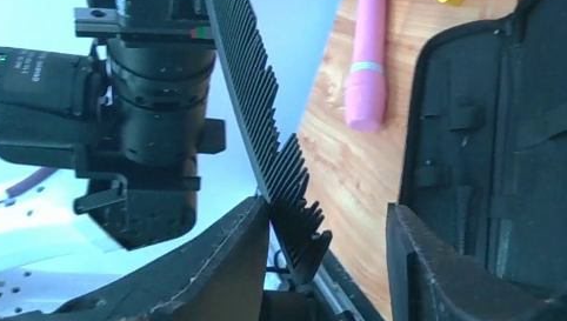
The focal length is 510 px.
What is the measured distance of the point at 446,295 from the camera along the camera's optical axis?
7.5cm

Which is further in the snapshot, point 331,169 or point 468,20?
point 331,169

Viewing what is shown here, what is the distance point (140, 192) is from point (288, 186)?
20.2cm

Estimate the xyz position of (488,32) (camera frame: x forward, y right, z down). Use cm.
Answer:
(40.2, 17.2, -10.7)

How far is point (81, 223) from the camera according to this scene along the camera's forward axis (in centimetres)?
35.8

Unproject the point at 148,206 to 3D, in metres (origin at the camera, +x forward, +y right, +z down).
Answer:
(0.339, -0.085, 0.029)

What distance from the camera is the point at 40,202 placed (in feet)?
1.202

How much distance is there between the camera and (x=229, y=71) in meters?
0.166

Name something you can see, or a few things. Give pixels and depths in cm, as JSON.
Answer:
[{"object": "black zip case", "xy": [512, 140], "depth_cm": 35.7}, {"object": "pink tube", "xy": [367, 46], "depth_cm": 54.9}]

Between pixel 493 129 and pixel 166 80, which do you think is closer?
pixel 166 80

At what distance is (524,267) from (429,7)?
295 mm

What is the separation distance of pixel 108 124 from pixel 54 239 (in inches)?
4.39

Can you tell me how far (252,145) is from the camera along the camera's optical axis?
0.157m

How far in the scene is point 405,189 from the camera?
17.77 inches

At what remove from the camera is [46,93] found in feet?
0.952

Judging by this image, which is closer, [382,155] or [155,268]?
[155,268]

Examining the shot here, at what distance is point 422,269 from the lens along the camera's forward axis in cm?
9.2

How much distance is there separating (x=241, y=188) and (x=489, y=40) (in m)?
0.540
